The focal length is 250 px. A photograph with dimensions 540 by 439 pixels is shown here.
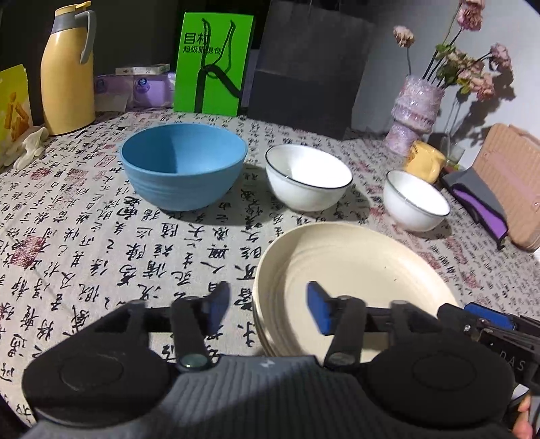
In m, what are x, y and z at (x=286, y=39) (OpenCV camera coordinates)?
(0.043, -0.444, 0.483)

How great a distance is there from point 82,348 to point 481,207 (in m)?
0.664

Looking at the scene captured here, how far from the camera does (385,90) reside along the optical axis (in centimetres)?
136.5

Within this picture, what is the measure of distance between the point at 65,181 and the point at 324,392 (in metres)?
0.415

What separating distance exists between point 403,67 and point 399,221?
54.77 inches

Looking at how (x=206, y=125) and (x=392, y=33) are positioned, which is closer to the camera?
(x=206, y=125)

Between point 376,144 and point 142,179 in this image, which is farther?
point 376,144

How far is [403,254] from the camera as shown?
254 millimetres

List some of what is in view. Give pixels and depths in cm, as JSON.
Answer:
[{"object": "tablecloth", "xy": [101, 243], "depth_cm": 22.7}, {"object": "plates", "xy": [354, 270], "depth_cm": 24.8}, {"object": "blue bowl", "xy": [184, 165], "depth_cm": 34.3}]

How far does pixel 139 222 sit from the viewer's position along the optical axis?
0.264m

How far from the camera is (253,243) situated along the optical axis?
0.274 metres

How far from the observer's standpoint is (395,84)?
1.251m

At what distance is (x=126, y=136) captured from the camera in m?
0.432

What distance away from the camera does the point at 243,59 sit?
1.700 feet

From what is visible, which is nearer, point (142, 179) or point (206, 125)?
point (142, 179)

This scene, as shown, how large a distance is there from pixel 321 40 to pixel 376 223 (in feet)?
1.482

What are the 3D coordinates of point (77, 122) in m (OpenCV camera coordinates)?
(-0.445, -0.238, 0.426)

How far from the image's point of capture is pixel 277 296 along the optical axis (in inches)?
7.96
